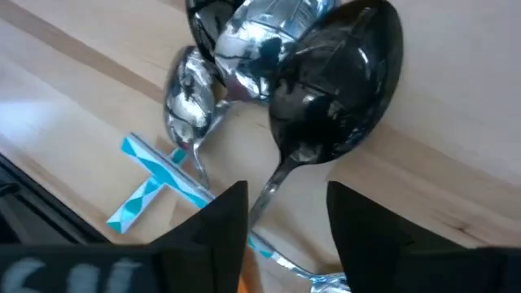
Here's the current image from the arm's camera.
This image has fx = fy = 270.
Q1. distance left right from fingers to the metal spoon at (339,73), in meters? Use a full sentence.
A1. The side offset from the fingertips to the metal spoon at (339,73) works out to 0.015 m right.

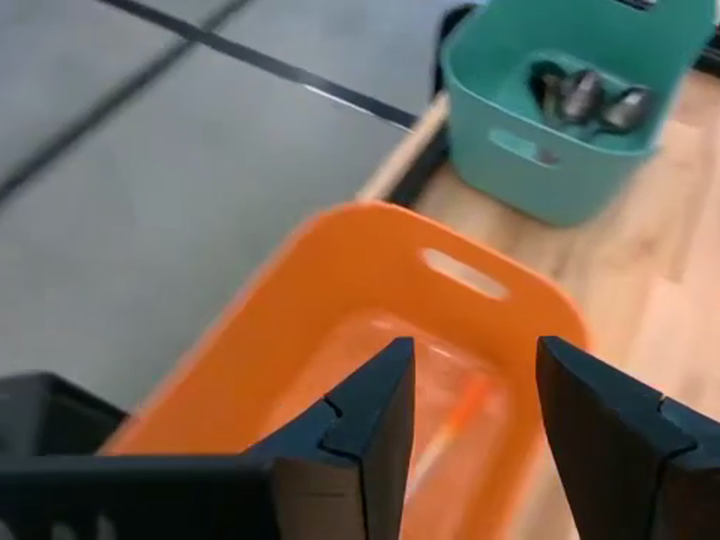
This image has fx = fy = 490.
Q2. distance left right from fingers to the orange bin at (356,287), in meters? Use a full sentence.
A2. The side offset from the fingertips to the orange bin at (356,287) works out to 0.066 m left.

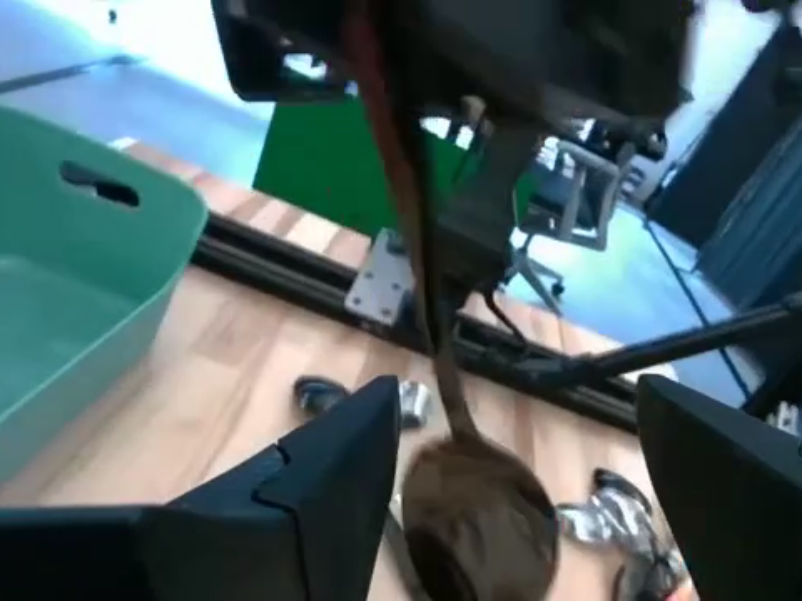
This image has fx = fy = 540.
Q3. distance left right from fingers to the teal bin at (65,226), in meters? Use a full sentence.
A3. The side offset from the fingertips to the teal bin at (65,226) works out to 0.312 m left.

